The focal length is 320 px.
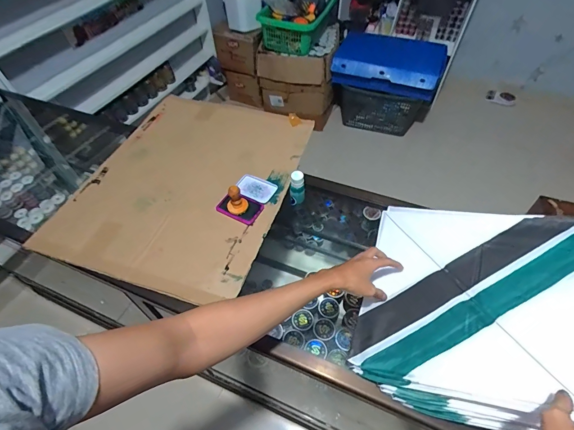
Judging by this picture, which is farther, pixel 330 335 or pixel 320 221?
pixel 320 221

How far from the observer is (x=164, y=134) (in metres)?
1.020

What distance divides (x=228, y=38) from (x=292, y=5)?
1.910ft

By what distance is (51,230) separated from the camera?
753 mm

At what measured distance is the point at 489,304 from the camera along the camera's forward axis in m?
0.534

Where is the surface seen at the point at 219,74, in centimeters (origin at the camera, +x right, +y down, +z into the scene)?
(-52.8, -110.0, 253.6)

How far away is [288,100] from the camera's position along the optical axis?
2.357m

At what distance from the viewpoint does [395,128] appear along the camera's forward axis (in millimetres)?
2413

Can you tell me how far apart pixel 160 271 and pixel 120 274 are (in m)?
0.082

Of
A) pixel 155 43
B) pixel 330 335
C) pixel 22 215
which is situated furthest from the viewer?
pixel 155 43

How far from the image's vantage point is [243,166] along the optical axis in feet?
3.250

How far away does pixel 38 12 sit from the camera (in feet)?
3.533

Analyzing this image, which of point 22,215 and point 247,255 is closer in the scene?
point 247,255

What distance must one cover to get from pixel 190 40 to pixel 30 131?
1.353 metres

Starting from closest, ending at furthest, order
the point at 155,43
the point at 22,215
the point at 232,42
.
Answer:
the point at 22,215 < the point at 155,43 < the point at 232,42

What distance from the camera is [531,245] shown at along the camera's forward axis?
22.48 inches

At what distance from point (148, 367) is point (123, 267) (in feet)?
1.337

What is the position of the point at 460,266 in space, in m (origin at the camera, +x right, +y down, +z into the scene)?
(0.321, 0.094, 0.599)

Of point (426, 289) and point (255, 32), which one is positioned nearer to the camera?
point (426, 289)

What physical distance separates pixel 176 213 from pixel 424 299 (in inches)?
22.59

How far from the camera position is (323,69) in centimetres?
212.7

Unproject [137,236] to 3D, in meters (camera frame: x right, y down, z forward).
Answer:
(-0.349, 0.051, 0.754)

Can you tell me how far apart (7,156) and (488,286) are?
4.954 ft
